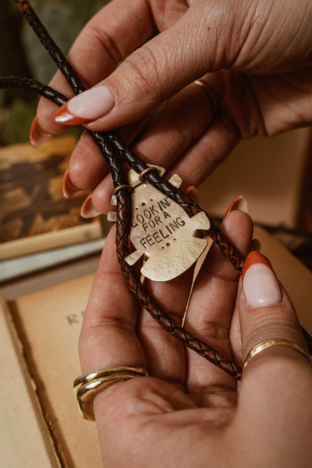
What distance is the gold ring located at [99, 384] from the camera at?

The camera depth at the gold ring located at [99, 384] is 5.7 inches.

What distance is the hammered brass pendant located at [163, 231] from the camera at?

The camera depth at the hammered brass pendant located at [163, 231] is 6.9 inches.

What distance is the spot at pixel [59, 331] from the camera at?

The camera depth at the spot at pixel [59, 331] is 8.5 inches.

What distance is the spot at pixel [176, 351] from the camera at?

The camera depth at the spot at pixel [176, 351] is 6.8 inches.

